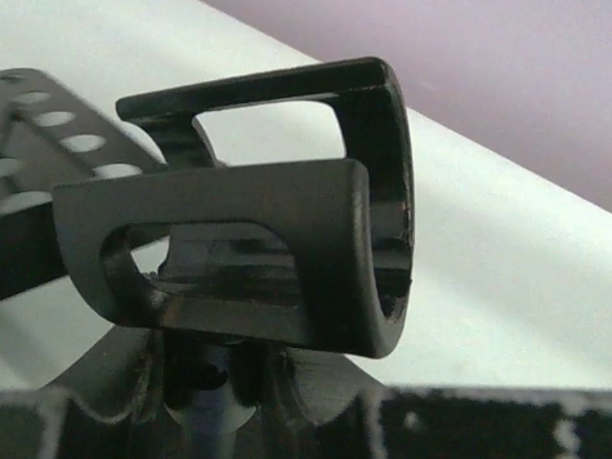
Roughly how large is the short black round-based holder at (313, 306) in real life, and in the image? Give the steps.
Actual span ~ 6.7 cm
Opposite edges: (56, 207), (412, 207)
Span in the image = 412 - 56 = 356 px
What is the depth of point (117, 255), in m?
0.10
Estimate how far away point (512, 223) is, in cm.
39.3
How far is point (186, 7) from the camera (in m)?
0.50
